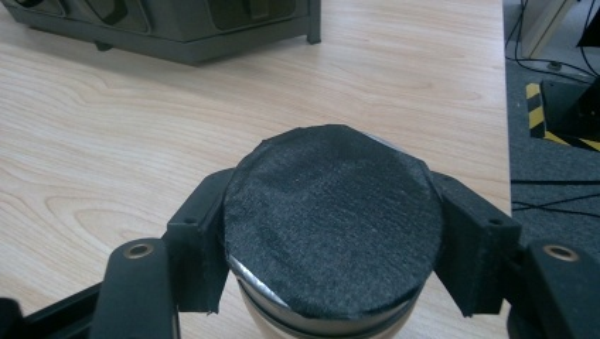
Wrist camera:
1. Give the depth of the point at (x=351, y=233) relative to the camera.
0.071 metres or so.
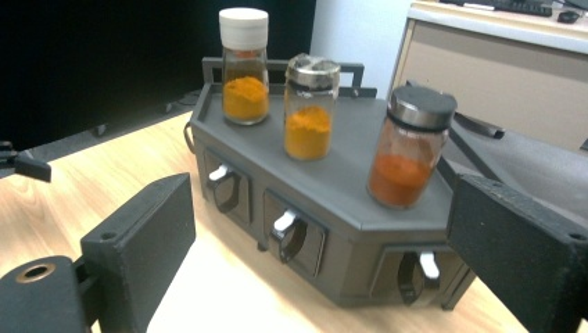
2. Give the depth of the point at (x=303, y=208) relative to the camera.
0.300 metres or so.
